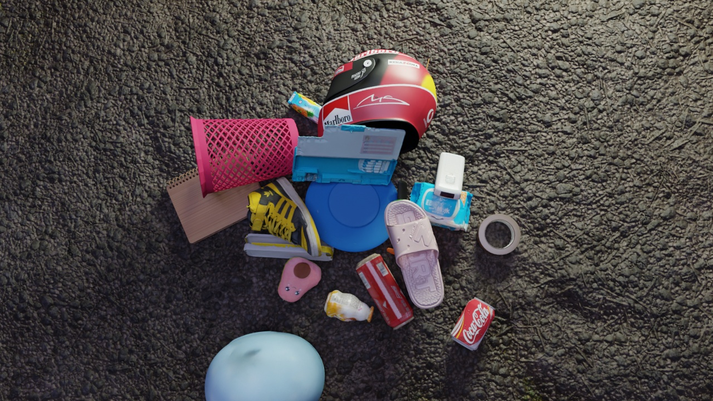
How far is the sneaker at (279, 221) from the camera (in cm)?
114.8
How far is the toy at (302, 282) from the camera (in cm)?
118.6
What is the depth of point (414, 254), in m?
1.039
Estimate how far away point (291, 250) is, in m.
1.175
